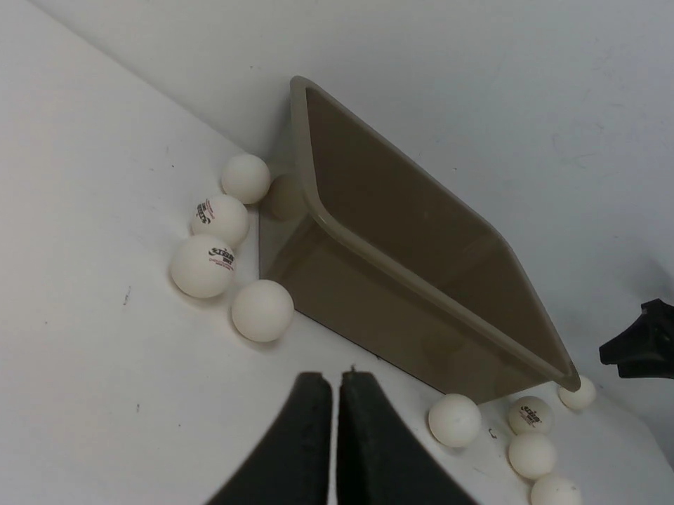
| larger camera distance the spot at (410, 386) or the spot at (317, 300) | spot at (410, 386) |
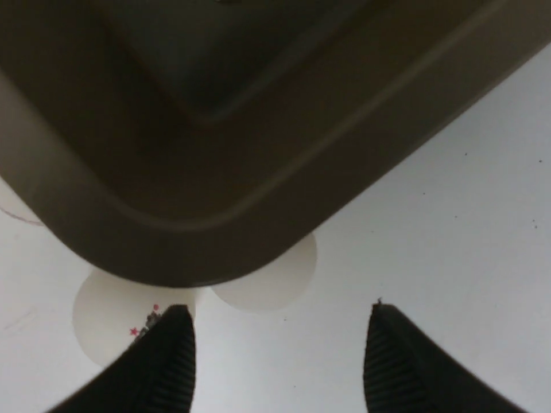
| larger camera distance the spot at (386, 376) or the spot at (215, 87) | spot at (215, 87) |
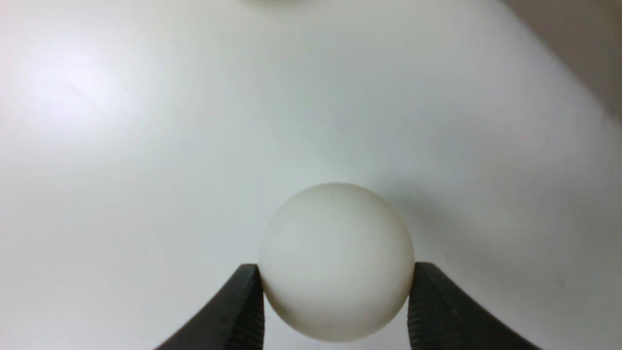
| larger camera distance the spot at (174, 219) or the spot at (395, 310) | spot at (174, 219) |
